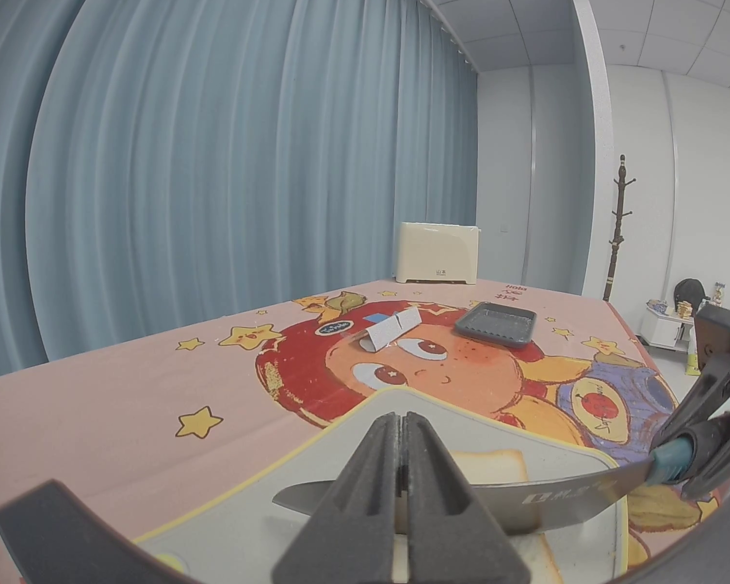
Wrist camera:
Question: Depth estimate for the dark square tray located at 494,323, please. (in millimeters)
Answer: 360 mm

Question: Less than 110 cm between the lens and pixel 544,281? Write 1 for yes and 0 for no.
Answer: 0

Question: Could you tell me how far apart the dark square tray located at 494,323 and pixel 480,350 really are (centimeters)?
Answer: 9.6 cm

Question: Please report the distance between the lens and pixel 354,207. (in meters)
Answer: 1.248 m

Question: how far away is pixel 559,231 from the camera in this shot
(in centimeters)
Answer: 207.5 cm

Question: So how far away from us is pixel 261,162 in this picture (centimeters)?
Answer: 85.1 cm

